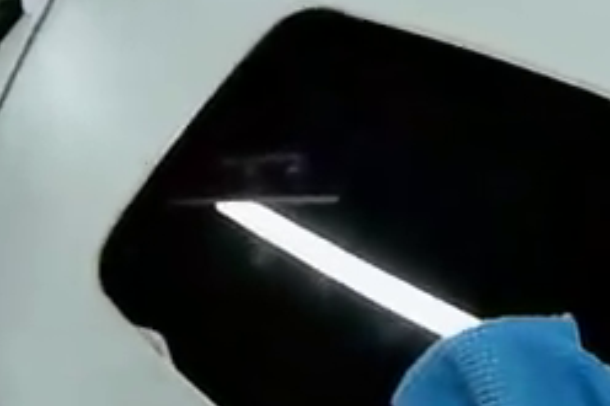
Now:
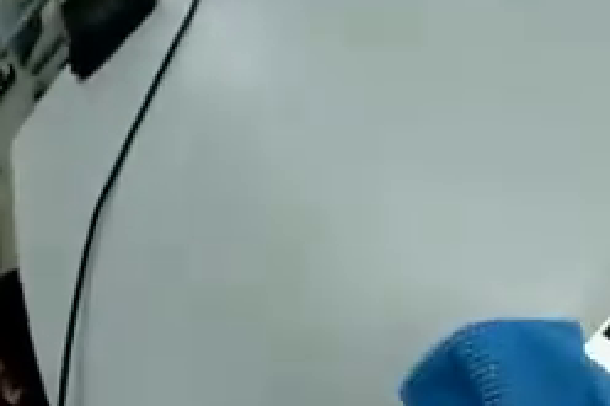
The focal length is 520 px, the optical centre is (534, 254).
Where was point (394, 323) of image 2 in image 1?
[139, 110]
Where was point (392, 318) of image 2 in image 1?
[138, 109]
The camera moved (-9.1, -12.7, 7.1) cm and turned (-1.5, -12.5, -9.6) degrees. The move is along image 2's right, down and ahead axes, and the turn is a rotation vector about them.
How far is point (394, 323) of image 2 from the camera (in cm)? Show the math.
Same point in image 1: (139, 110)
Lens distortion: too large to triangulate
Depth ≈ 16.0 cm
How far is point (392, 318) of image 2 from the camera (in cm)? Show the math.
Same point in image 1: (138, 109)
Lens distortion: too large to triangulate
Depth ≈ 16.1 cm
